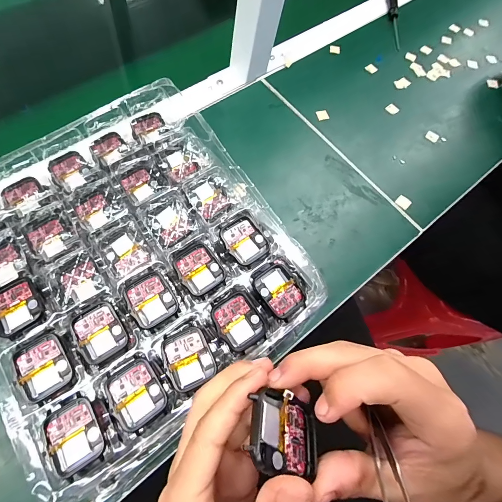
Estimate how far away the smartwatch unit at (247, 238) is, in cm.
27.4
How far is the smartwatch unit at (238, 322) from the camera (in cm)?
25.1
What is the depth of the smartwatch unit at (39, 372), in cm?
22.6
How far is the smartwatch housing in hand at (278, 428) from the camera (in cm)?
15.5
